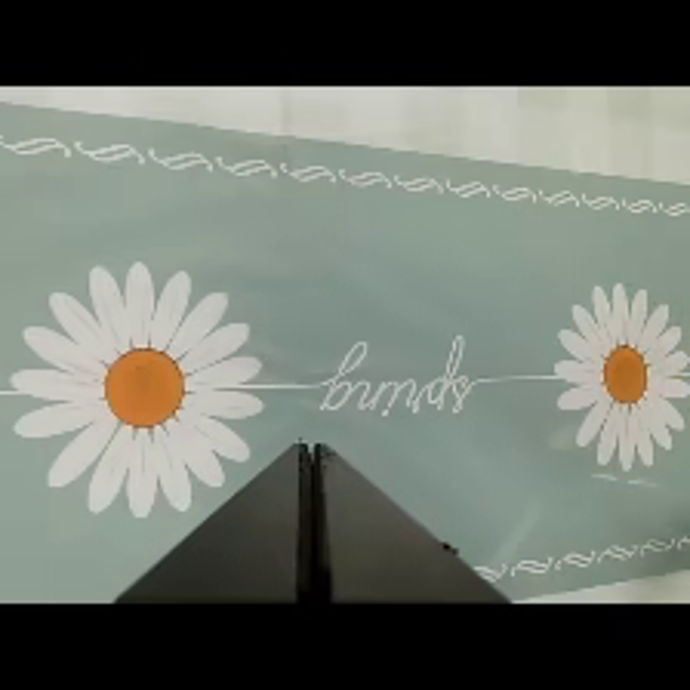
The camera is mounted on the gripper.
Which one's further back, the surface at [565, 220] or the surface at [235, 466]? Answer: surface at [565, 220]
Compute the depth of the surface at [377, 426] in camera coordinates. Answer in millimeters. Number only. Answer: 410
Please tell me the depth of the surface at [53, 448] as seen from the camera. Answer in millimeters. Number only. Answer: 338
